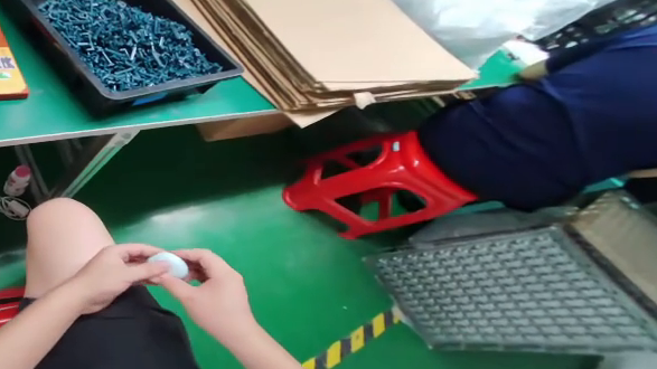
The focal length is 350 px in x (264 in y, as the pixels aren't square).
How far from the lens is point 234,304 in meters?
0.407

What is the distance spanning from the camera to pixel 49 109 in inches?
12.26

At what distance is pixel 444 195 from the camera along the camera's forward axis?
1651 millimetres

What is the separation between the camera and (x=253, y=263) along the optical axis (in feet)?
4.820

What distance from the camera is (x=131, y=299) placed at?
1.455 ft

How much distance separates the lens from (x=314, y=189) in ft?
5.524

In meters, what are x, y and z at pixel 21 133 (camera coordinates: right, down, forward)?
(-0.295, -0.071, 0.284)

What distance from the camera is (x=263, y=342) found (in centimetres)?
40.2

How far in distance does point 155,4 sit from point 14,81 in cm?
32.8

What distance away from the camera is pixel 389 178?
1624mm

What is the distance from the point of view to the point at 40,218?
43.1 centimetres

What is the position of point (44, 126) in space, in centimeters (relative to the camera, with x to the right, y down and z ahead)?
(-27.9, -8.3, 30.4)

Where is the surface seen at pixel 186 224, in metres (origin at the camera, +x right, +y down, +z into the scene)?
(-0.479, 0.221, 1.366)
